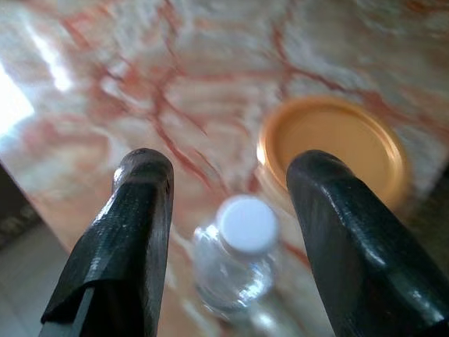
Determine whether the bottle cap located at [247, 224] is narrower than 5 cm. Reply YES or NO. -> YES
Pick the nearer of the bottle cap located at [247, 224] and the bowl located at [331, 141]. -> the bottle cap
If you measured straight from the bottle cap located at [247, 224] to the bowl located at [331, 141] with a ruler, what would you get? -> 17.7 cm
